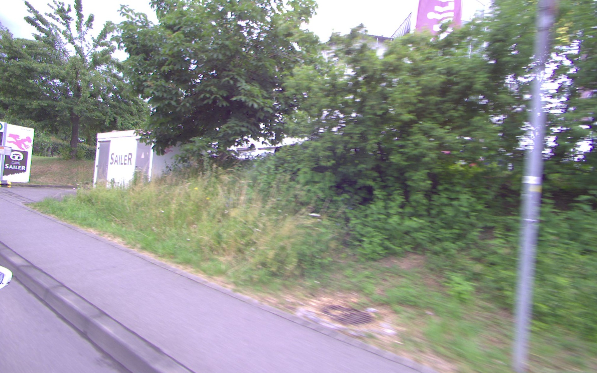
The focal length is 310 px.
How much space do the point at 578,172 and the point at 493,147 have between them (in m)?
1.74

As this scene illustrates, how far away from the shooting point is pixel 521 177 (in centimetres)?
613

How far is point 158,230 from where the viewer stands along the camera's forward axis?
602 cm

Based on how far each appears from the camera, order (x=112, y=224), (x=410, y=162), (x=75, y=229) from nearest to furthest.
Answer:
(x=410, y=162)
(x=75, y=229)
(x=112, y=224)

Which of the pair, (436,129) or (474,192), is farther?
(474,192)

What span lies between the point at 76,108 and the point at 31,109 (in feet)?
8.69

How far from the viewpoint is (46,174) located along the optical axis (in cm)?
1505

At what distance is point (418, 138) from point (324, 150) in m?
1.56

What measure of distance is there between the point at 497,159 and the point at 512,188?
0.66m

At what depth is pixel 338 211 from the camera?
6.11 metres

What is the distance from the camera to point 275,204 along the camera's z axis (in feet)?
20.0

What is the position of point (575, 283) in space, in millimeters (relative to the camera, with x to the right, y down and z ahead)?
(3193, 990, 3557)

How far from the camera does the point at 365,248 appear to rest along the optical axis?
5264 mm

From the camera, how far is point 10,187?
487 inches

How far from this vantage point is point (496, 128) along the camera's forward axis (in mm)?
4537

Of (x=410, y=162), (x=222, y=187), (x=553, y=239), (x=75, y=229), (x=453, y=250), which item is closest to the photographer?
(x=553, y=239)

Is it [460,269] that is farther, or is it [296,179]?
[296,179]

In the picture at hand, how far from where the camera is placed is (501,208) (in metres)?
5.57

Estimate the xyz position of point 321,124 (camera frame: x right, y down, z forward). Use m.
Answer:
(0.46, -1.40, 6.35)

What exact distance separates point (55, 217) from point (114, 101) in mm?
13748

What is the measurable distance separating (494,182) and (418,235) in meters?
1.83

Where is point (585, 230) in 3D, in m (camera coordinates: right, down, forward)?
(3.98, 0.48, 4.28)

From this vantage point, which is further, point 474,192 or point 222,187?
point 222,187
